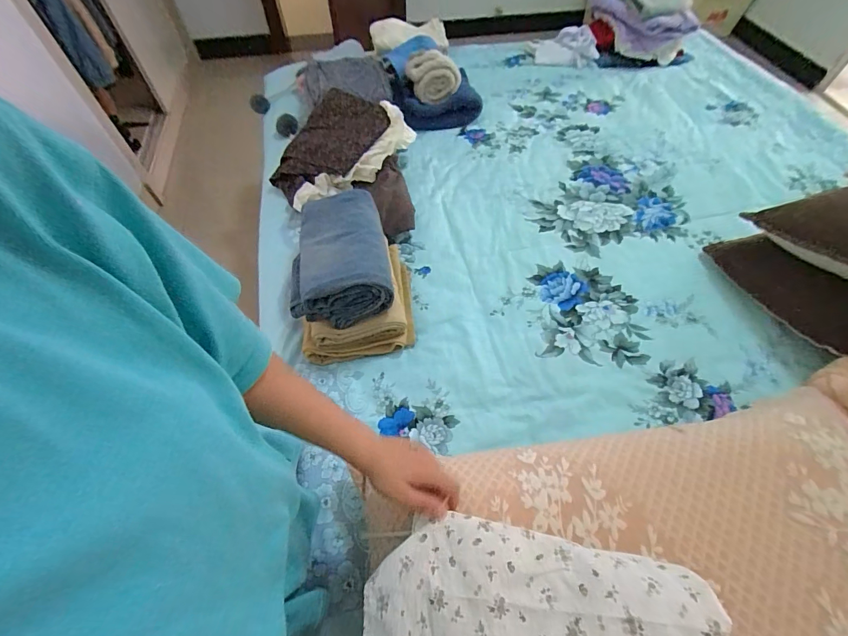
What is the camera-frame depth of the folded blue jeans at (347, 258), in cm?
79.8
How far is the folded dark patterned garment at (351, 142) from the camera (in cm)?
105.1
